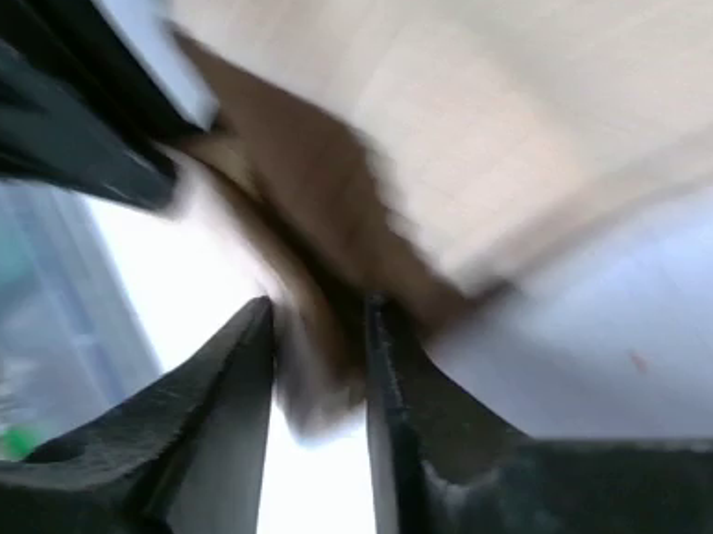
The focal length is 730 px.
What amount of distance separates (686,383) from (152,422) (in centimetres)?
7.8

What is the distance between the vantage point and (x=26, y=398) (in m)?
0.63

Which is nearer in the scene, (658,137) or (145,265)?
(658,137)

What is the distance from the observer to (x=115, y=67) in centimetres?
14.4

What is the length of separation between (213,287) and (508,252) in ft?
0.40

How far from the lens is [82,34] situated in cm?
13.6

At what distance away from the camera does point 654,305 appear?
0.357 feet

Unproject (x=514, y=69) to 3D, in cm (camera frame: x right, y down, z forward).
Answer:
(2.4, -3.0, 10.8)

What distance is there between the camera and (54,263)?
1.179 ft

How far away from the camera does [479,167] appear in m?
0.12

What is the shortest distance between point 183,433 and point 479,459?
0.03m

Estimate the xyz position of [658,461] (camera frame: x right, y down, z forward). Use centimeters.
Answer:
(1.4, 0.9, 3.4)

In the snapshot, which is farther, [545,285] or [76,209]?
[76,209]

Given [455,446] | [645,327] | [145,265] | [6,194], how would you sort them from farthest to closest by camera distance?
[6,194] > [145,265] > [645,327] > [455,446]

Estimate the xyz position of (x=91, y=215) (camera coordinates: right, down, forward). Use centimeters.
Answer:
(-10.6, -2.1, 28.8)

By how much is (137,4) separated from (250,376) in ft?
0.38

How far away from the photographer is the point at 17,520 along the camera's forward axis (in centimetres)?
4.6

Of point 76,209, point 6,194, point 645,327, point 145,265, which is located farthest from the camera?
point 6,194

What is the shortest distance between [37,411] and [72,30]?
555 millimetres

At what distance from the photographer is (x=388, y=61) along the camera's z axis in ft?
0.42

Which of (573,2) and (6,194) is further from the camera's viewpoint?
(6,194)

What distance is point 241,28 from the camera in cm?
15.6

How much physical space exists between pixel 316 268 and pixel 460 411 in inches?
2.82
